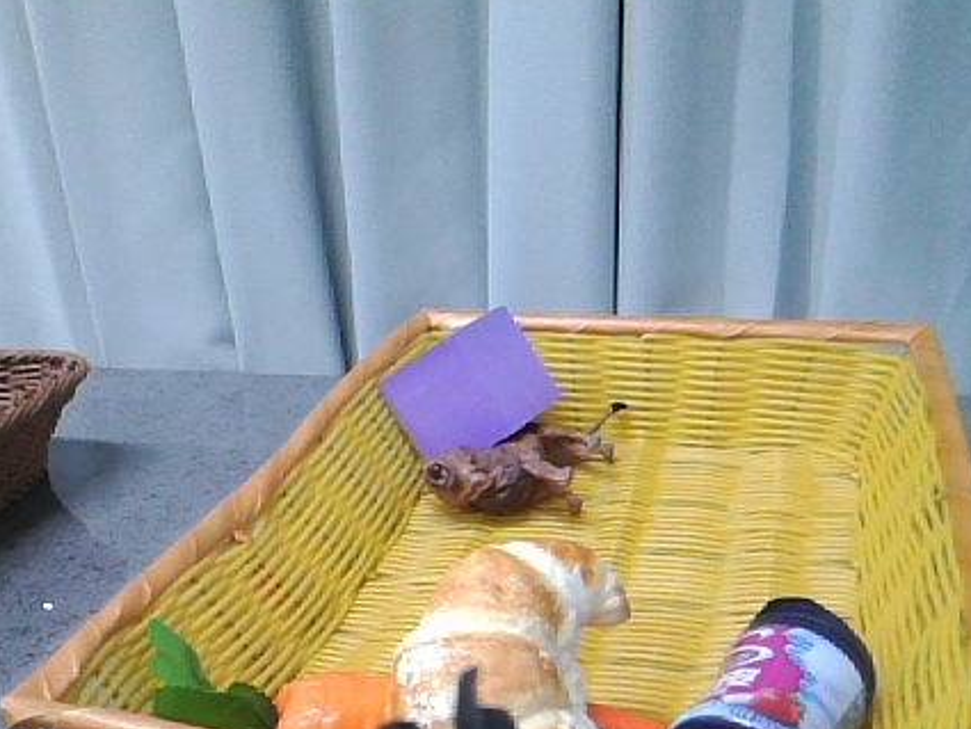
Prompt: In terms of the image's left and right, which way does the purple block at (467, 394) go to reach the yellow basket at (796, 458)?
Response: right

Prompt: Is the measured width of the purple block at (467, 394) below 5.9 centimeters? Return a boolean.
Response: false

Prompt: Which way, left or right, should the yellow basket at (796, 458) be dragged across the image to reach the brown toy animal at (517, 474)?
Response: left

